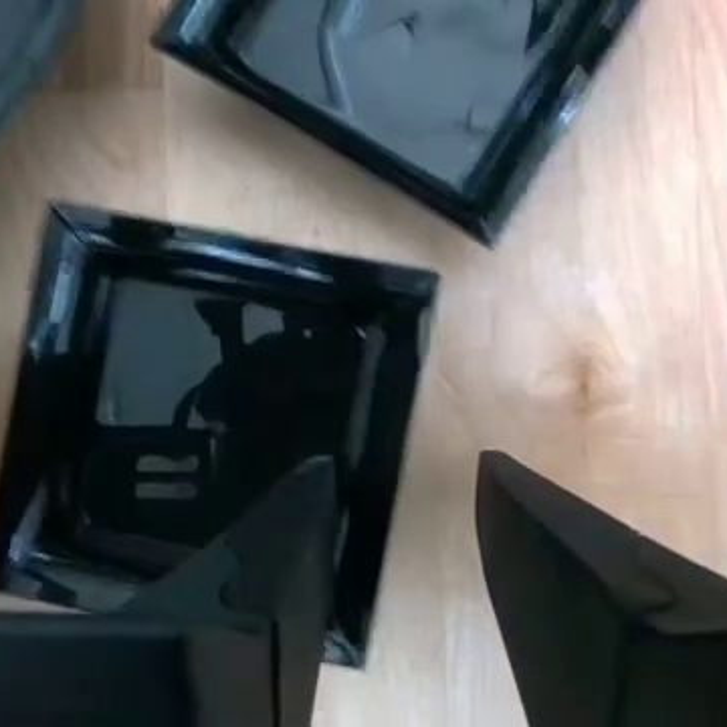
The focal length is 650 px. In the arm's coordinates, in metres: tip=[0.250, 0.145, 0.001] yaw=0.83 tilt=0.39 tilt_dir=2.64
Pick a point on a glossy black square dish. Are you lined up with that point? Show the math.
Glossy black square dish: at (435, 83)
Going straight down, the gripper lands at: (398, 472)
Error right in the picture ≈ 0.006 m
Error up in the picture ≈ 0.066 m
Picture right, in the arm's axes = (cos(yaw), sin(yaw)) = (cos(0.83), sin(0.83)) = (0.675, 0.738)
Picture up, in the arm's axes = (-sin(yaw), cos(yaw)) = (-0.738, 0.675)
Move = error right * picture right + error up * picture up = 0.006 * (0.675, 0.738) + 0.066 * (-0.738, 0.675) = (-0.045, 0.049) m
New position = tip + move = (0.250, 0.145) + (-0.045, 0.049) = (0.205, 0.194) m
Distance to move = sqrt((-0.045)^2 + 0.049^2) = 0.067 m
Lined up (within 0.02 m)? 0.067 >= 0.02, so no
